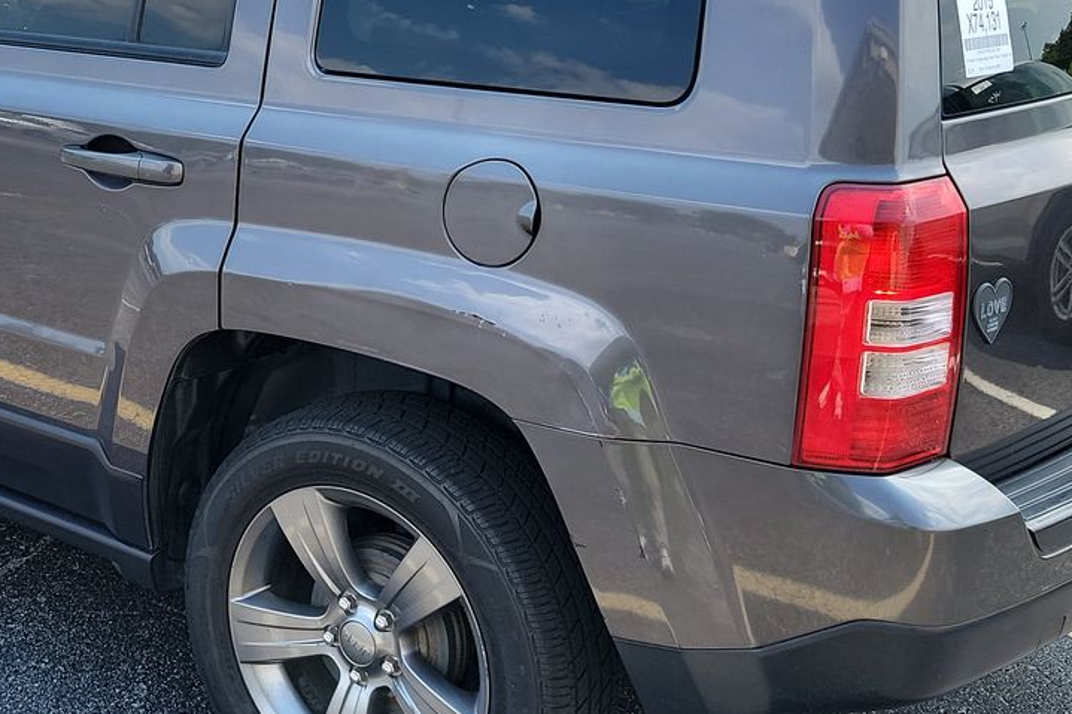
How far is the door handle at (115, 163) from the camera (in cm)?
250.0
